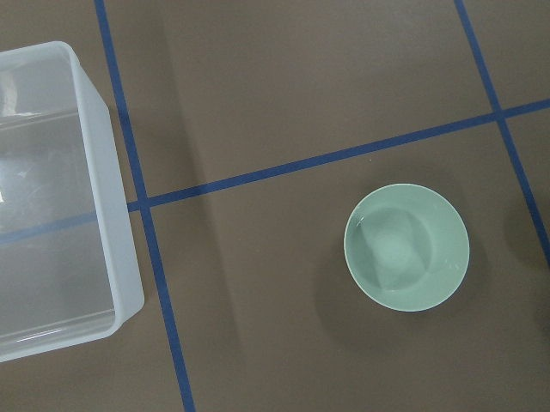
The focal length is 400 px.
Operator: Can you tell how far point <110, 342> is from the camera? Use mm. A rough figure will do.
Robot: 386 millimeters.
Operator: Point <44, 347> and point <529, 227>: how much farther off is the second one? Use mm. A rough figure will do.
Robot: 140 millimeters.
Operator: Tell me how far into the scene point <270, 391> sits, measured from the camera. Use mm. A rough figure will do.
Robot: 387 millimeters.
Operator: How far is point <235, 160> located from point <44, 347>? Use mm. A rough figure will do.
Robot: 235 millimeters.
